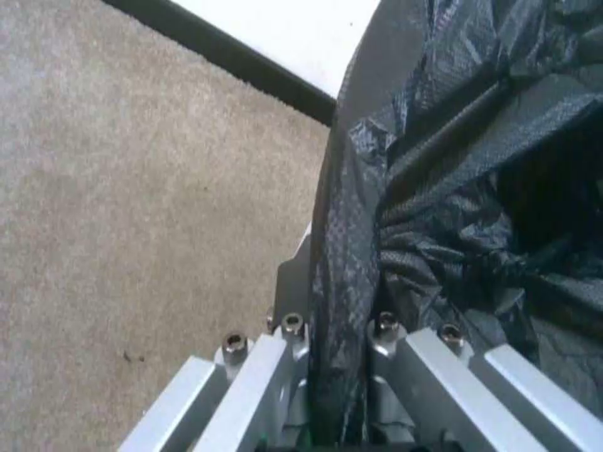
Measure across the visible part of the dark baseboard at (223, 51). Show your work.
Physical size ≈ 5.3 cm
Endpoints: (216, 64), (231, 37)
Size in pixels = √((231 - 216)² + (64 - 37)²) = 31 px
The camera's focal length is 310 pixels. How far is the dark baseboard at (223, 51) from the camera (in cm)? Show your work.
Distance = focal length × physical size / size in pixels = 310 × 5.3 / 31 = 53.0 cm
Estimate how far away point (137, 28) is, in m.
0.516
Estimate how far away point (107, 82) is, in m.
0.468
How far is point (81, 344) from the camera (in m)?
0.359
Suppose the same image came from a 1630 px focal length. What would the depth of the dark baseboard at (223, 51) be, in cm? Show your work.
Distance = focal length × physical size / size in pixels = 1630 × 5.3 / 31 = 278.7 cm
